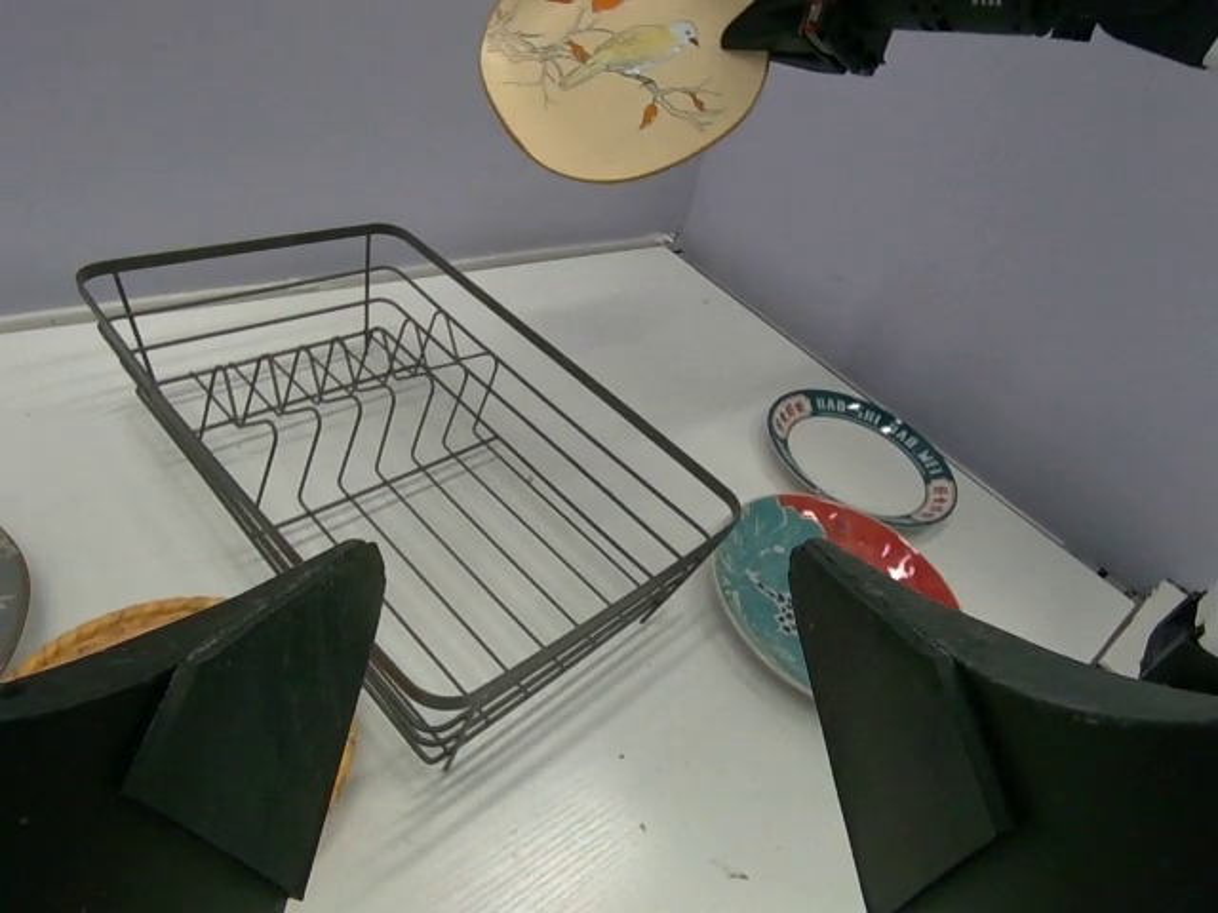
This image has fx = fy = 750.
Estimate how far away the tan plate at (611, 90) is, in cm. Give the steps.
Physical span ≈ 18.6 cm
Edges: (488, 91), (760, 91)
Span in pixels = 760 - 488 = 272 px
Depth = focal length × physical span / span in pixels = 750 × 18.6 / 272 = 51.3 cm
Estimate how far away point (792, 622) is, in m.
0.556
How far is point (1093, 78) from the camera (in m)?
0.667
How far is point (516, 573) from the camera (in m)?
0.531
